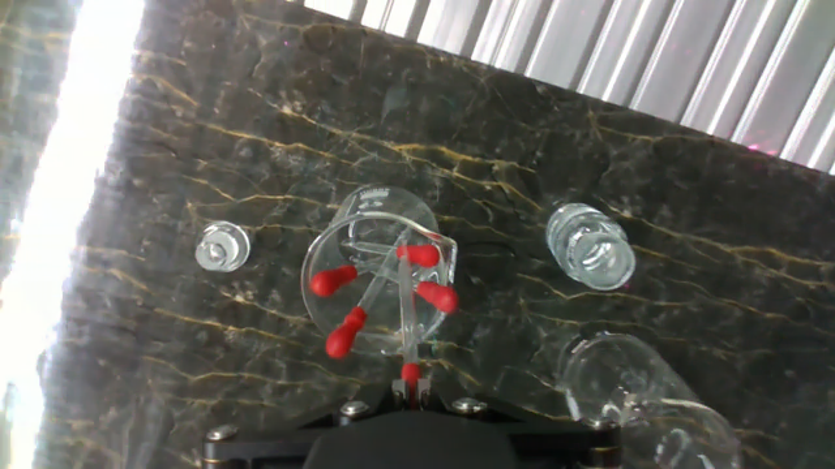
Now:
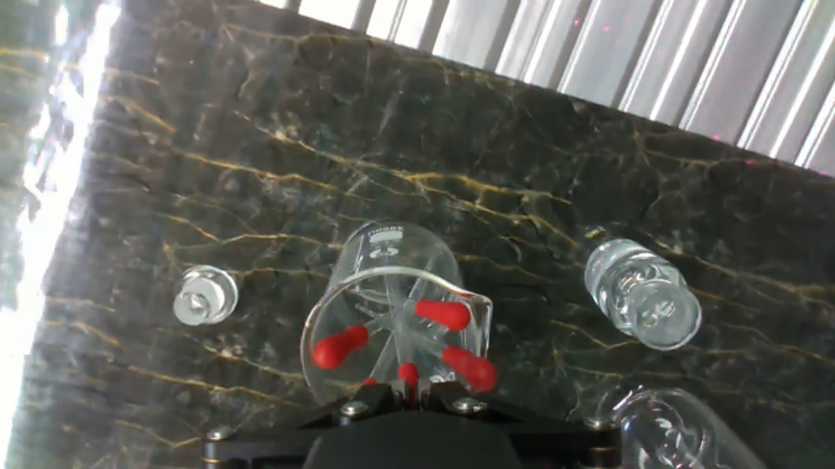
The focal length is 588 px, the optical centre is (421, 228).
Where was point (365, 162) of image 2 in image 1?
[359, 134]
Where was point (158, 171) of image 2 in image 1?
[184, 139]
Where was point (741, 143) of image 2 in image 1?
[683, 122]
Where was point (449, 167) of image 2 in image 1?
[430, 139]
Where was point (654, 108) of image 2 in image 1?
[606, 90]
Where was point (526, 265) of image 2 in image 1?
[496, 225]
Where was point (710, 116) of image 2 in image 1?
[655, 97]
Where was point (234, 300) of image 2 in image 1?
[246, 251]
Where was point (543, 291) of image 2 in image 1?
[511, 248]
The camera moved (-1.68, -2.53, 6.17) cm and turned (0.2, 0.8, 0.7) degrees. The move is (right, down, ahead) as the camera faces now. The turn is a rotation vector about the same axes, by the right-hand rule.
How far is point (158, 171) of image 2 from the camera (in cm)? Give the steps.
Same point in image 1: (184, 139)
Lens distortion: small
With the camera's turn undone = (184, 139) rotated by (-0.2, -0.8, -0.7) degrees = (173, 144)
Shift in y = 144 - 171 = -27 px
Pixels from centre = 144 - 228 = -84 px
Depth = (focal length * move down - pixels from centre * move ahead) / shift = (588 * (-2.53) - (-84) * 6.17) / (-27) = (-1487.64 - (-518.28)) / (-27) = -969.36 / (-27) = 35.9 cm
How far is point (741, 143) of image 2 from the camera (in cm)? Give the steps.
Same point in image 1: (683, 122)
Lens distortion: small
With the camera's turn undone = (683, 122) rotated by (-0.2, -0.8, -0.7) degrees = (672, 122)
Shift in x = 672 - 741 = -69 px
Pixels from centre = 672 - 421 = 251 px
Depth = (focal length * move right - pixels from centre * move ahead) / shift = (588 * (-1.68) - 251 * 6.17) / (-69) = (-987.84 - 1548.67) / (-69) = -2536.51 / (-69) = 36.8 cm
